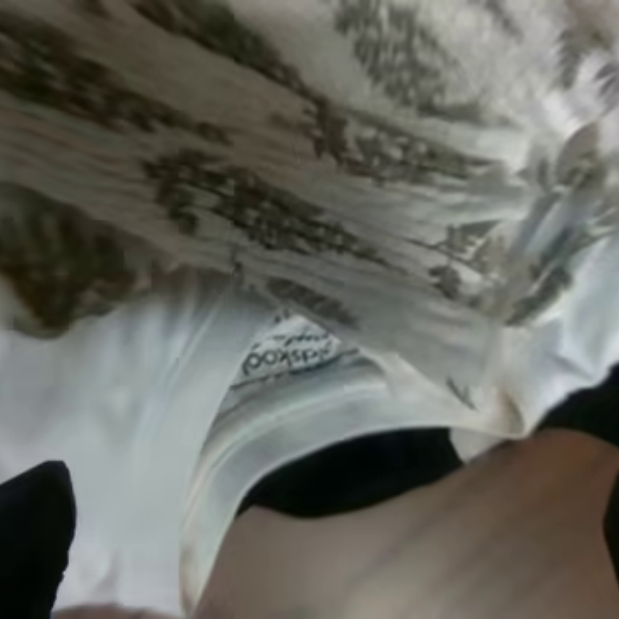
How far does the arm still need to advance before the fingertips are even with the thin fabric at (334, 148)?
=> Approximately 8.0 centimetres.
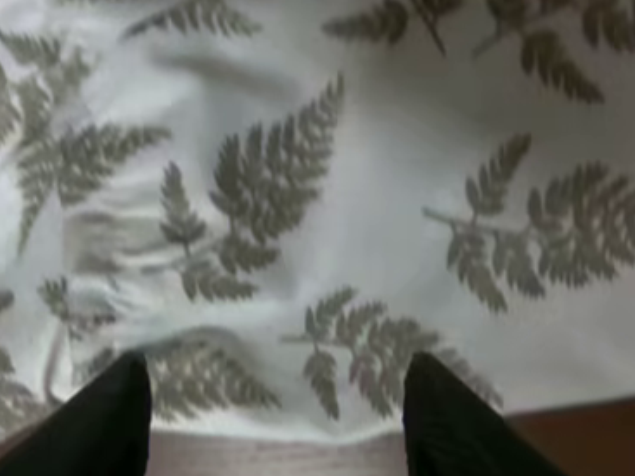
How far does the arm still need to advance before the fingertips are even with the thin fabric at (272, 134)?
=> Approximately 10.5 centimetres.
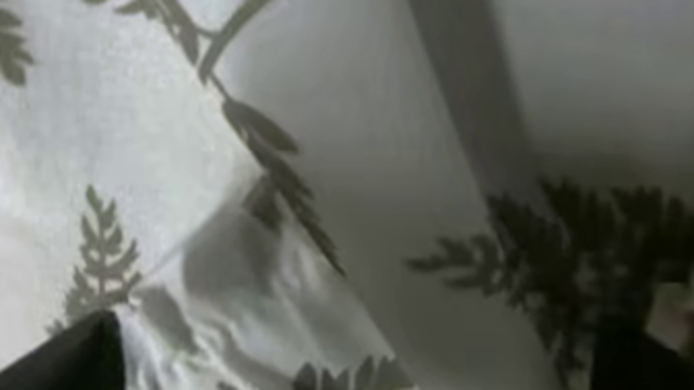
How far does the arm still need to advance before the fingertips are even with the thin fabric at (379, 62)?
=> Approximately 1.4 centimetres.
